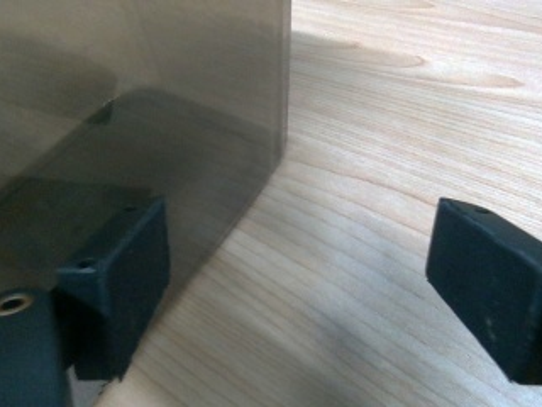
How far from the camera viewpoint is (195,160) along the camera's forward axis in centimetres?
12.9

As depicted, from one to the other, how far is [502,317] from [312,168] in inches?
4.46

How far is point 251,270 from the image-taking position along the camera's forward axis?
15.0cm

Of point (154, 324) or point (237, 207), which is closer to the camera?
point (154, 324)

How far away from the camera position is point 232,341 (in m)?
0.13

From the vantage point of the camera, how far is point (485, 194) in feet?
0.52

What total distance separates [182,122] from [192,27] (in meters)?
0.03

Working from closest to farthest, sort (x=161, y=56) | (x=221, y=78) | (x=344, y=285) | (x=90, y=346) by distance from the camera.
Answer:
1. (x=90, y=346)
2. (x=161, y=56)
3. (x=221, y=78)
4. (x=344, y=285)

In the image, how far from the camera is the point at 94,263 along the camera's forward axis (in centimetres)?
6.4

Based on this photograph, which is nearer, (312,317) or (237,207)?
(312,317)

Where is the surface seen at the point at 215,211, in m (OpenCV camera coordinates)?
(-0.023, 0.003, 0.150)

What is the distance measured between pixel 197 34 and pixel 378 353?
0.384 feet

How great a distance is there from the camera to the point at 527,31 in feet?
0.73

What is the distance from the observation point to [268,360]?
129 mm

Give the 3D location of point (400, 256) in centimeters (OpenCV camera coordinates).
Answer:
(5.1, 2.1, 14.6)

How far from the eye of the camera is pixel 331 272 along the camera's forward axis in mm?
146

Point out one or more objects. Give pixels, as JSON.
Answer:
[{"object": "box wall", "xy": [73, 109]}]

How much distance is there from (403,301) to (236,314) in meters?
0.06
